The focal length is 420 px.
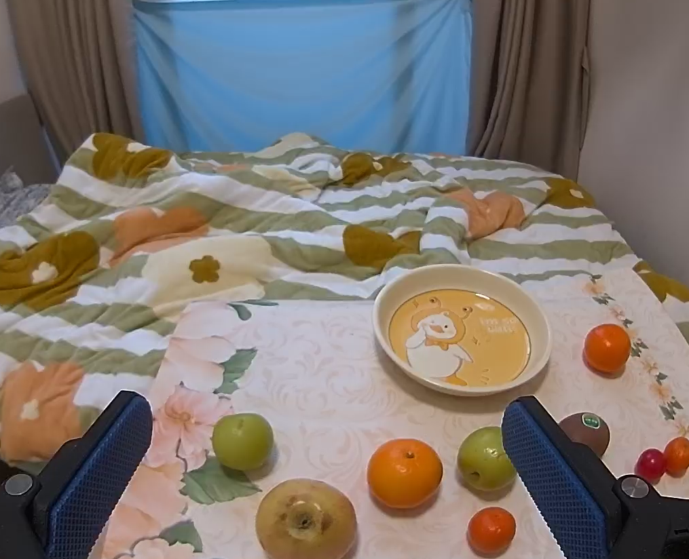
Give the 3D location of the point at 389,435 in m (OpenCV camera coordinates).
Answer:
(0.042, 0.141, 0.361)

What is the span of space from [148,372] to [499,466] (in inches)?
22.31

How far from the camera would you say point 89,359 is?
0.67 m

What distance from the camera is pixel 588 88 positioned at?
4.021 feet

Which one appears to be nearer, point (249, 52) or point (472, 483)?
point (472, 483)

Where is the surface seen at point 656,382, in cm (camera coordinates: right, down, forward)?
(37.1, 12.2, 38.4)

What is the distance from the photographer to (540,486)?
0.08 m

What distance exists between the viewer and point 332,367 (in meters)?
0.43

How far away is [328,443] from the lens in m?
0.35

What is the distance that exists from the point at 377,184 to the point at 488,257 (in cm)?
43.4

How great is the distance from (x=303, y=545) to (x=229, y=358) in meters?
0.24

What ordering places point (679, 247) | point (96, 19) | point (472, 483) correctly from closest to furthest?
point (472, 483), point (679, 247), point (96, 19)

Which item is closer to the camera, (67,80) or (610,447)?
(610,447)

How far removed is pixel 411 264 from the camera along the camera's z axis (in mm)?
799

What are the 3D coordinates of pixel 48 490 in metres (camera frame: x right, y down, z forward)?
(-0.059, 0.042, 0.060)

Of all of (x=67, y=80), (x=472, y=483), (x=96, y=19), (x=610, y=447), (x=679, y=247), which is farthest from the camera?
(x=67, y=80)

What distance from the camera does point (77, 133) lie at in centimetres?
131.1

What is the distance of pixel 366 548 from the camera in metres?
0.27

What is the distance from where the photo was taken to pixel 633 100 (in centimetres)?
99.5

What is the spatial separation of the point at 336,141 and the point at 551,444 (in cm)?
163.5

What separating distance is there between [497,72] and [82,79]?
152.8 centimetres

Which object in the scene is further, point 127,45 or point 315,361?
point 127,45

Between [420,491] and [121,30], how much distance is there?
1.56 metres
